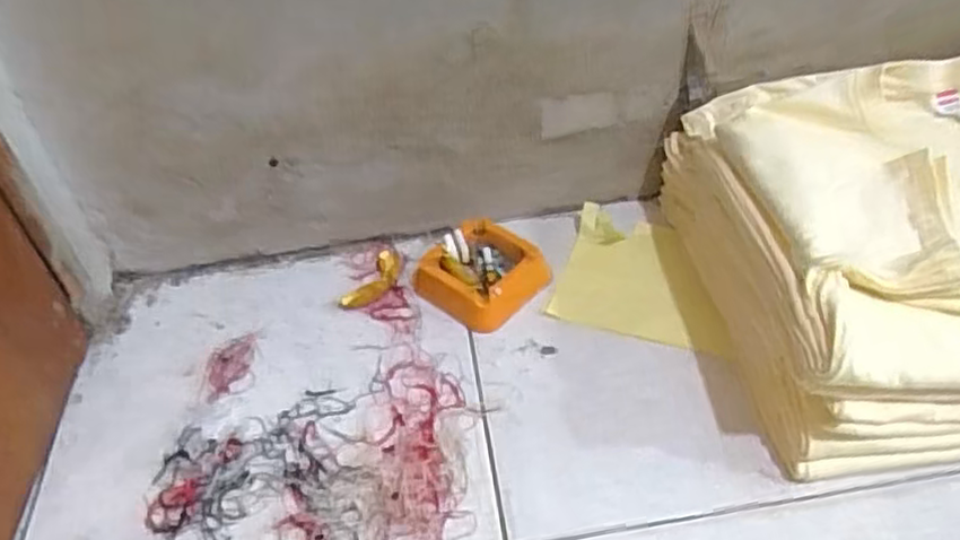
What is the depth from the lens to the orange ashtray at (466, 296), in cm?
82.4
